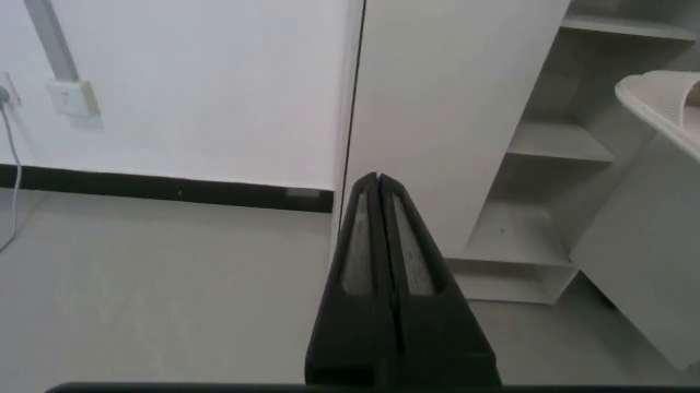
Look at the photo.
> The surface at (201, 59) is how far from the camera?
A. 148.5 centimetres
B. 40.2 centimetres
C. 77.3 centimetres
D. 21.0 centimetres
C.
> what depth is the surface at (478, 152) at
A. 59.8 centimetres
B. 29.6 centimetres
A.
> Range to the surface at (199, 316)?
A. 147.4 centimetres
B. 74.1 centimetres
B.
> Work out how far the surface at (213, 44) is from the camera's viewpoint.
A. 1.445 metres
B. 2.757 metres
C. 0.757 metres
C.
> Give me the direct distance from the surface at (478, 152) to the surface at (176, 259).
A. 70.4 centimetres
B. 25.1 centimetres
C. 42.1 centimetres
A.
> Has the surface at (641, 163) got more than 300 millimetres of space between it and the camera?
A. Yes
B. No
A.
